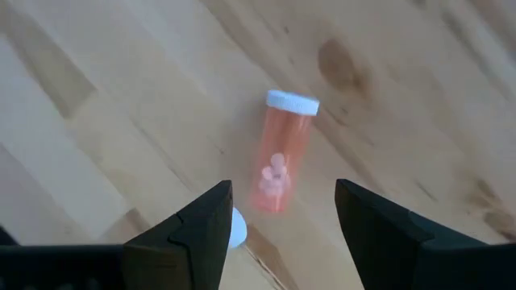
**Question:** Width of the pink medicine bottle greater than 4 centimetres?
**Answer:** Nope

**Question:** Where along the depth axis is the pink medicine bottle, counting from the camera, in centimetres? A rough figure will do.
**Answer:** 13 centimetres

